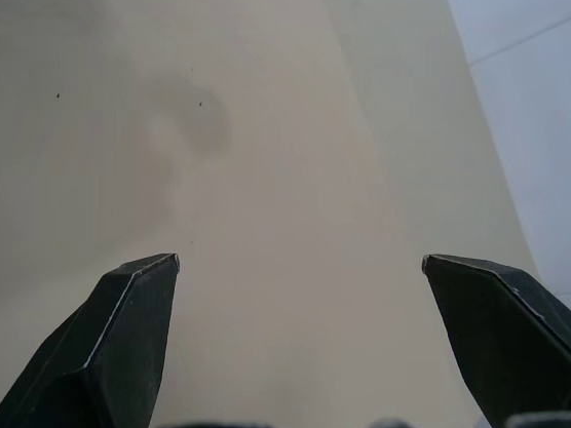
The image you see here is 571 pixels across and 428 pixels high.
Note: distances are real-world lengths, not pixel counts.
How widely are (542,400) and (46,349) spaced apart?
7.9cm

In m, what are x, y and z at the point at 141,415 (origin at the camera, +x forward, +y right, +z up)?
(0.073, -0.027, -0.038)

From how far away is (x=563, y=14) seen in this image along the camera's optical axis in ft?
2.003

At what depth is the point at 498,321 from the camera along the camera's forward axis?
0.074m

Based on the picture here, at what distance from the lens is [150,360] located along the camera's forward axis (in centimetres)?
8.0

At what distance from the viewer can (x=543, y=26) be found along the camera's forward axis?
62.4 centimetres

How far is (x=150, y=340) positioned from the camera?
8.1 cm

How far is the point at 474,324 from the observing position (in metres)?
0.082

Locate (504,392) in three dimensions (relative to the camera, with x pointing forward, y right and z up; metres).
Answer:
(0.073, 0.040, -0.032)

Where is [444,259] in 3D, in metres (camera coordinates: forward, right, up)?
(0.095, 0.037, -0.011)

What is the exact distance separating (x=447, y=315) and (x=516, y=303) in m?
0.026

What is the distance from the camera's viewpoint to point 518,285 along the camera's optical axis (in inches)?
2.86

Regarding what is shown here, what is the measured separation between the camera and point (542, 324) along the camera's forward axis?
0.065 m

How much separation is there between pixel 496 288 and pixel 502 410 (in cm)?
2.2

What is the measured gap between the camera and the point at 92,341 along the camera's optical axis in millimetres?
61
